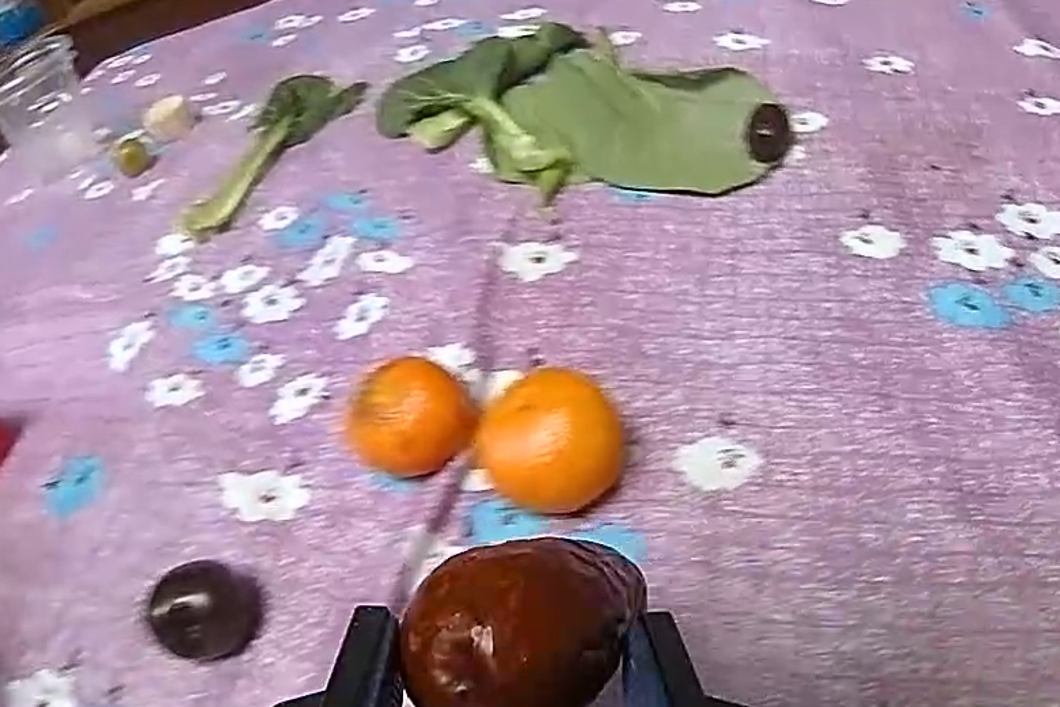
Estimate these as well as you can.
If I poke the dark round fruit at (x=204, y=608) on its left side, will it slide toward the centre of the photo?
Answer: yes
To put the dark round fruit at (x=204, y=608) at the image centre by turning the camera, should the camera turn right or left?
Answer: left
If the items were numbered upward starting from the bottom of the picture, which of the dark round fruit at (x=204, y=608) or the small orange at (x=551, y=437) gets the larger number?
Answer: the small orange
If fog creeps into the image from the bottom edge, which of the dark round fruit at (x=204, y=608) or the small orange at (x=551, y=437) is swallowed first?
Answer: the dark round fruit
